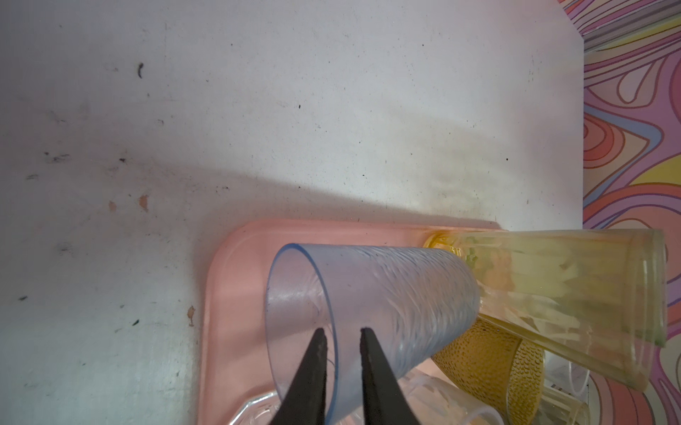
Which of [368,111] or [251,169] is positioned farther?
[368,111]

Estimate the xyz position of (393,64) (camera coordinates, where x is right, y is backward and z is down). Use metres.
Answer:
(0.048, -0.222, -0.126)

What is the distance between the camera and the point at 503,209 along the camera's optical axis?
0.342m

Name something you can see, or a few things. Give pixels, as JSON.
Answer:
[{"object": "tall pale blue textured tumbler", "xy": [387, 294]}]

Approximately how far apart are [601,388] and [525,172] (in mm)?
591

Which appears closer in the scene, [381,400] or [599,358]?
[381,400]

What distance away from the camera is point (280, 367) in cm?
15.2

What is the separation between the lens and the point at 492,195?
1.065 feet

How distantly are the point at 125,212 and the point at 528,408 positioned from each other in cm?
32.0

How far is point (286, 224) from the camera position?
16.1 cm

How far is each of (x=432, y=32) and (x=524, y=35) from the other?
0.816 ft

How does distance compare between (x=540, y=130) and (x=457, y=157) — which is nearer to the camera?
(x=457, y=157)

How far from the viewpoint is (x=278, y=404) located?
2.43 inches

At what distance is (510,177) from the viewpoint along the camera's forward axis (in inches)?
13.98

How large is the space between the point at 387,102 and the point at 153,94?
171 millimetres

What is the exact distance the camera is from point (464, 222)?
0.939 feet

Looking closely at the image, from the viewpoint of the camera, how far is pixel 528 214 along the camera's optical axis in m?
0.389

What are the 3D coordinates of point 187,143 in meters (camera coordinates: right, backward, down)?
(-0.088, -0.134, -0.034)
